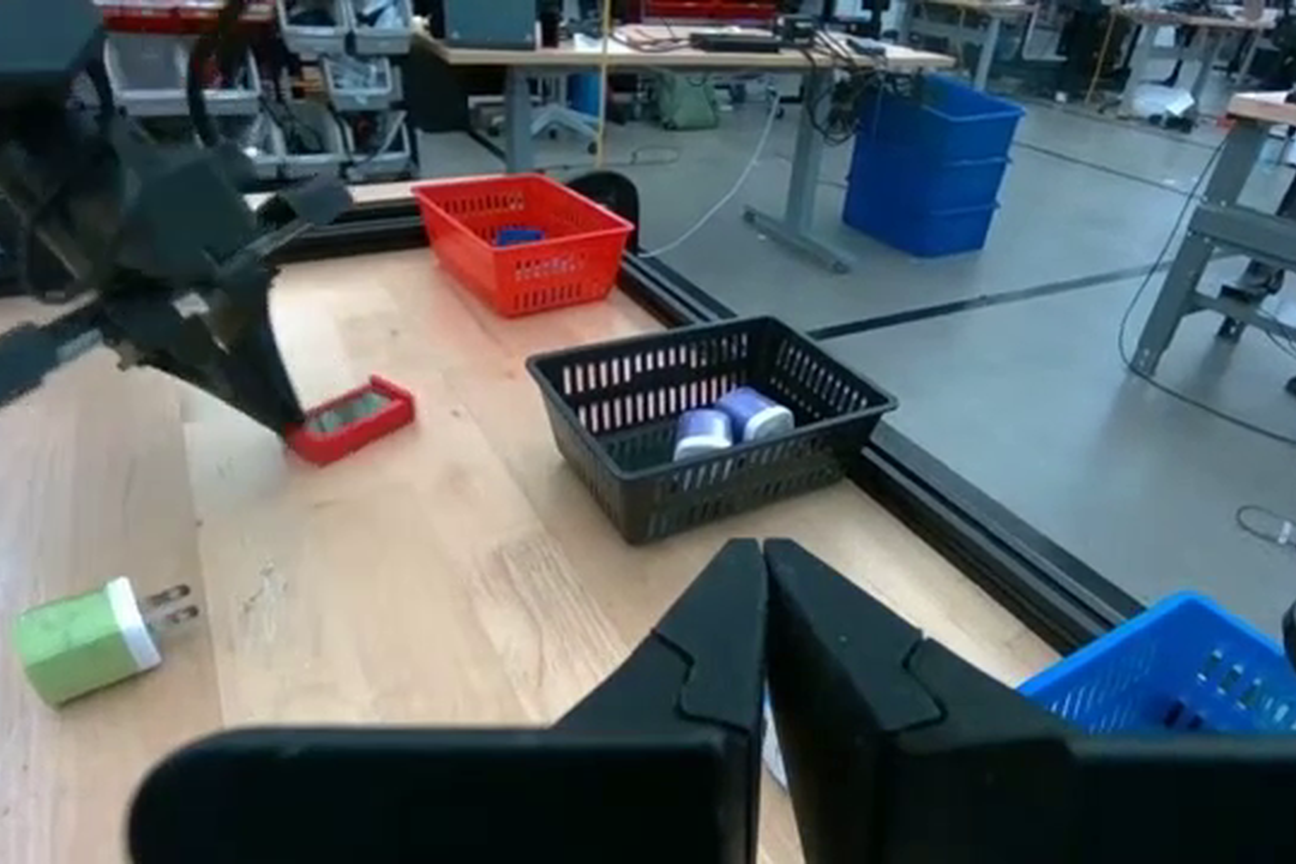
Operator: Which half, bottom or top, does the green charger occupy after the frame is given a three-quarter turn clockwise?
Robot: bottom
Operator: If this photo were printed on thin paper and viewed from the front, which side would the green charger be on, left or right?
Robot: left
